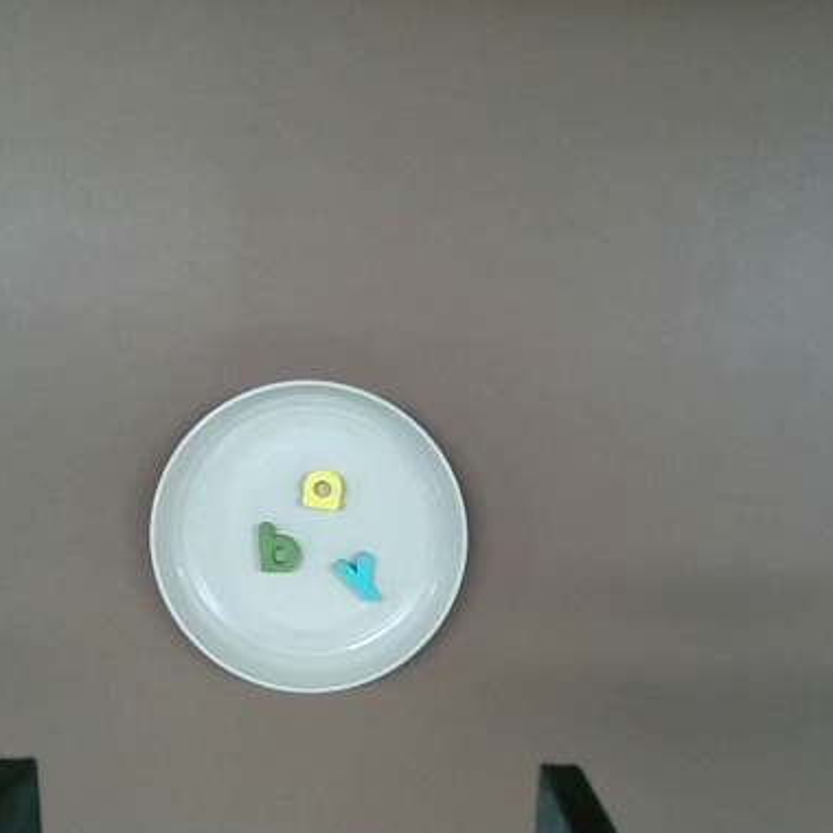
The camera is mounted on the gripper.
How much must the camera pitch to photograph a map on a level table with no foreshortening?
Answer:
4°
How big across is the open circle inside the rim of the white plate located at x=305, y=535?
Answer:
18.8 centimeters
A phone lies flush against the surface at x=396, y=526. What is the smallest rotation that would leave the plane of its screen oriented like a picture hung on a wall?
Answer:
86°
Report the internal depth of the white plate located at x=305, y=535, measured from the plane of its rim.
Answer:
1.8 centimeters
